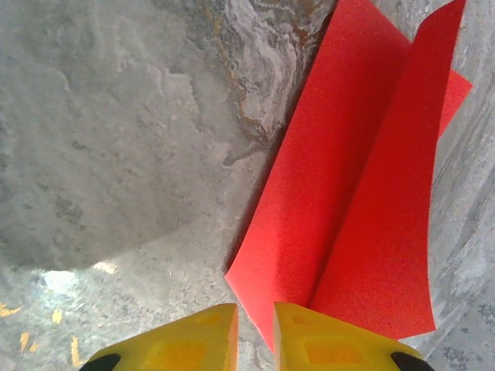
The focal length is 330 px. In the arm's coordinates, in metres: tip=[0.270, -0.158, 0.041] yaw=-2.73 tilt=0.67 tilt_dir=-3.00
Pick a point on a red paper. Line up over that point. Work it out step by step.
Red paper: at (283, 254)
Where the gripper would land: (202, 262)
Error right in the picture: about 0.033 m
Error up in the picture: about -0.013 m (measured parallel to the ground, though from here the point appears above the landing spot)
Picture right, in the arm's axes = (cos(yaw), sin(yaw)) = (cos(-2.73), sin(-2.73)) = (-0.916, -0.400)
Picture up, in the arm's axes = (-sin(yaw), cos(yaw)) = (0.400, -0.916)
Move = error right * picture right + error up * picture up = 0.033 * (-0.916, -0.400) + (-0.013) * (0.400, -0.916) = (-0.035, -0.001) m
Target = tip + move = (0.270, -0.158) + (-0.035, -0.001) = (0.235, -0.159) m
Distance to move = sqrt((-0.035)^2 + (-0.001)^2) = 0.035 m
Lined up before the move (within 0.02 m)? 0.035 >= 0.02, so no
